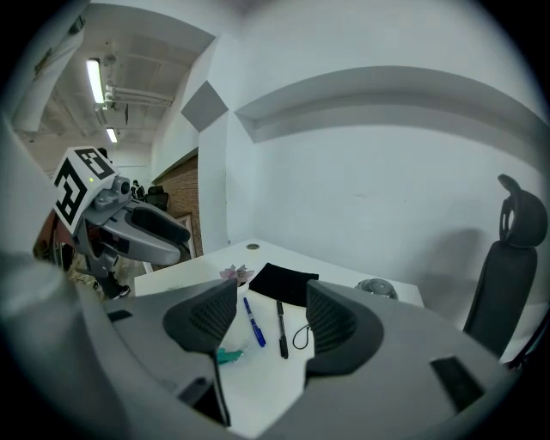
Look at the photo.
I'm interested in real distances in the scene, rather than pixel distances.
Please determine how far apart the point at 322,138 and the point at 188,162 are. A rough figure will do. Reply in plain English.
About 1699 millimeters, straight-line.

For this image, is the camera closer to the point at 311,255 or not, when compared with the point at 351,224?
Nope

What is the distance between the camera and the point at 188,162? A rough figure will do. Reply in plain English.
1460 millimeters from the camera.

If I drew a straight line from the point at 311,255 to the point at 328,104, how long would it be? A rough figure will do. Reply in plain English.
~705 millimeters

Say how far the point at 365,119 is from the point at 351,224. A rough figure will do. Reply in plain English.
Somewhere around 428 millimeters.

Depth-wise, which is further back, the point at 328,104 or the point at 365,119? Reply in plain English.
The more distant is the point at 328,104.

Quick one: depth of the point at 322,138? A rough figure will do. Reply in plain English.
491 millimeters or so.

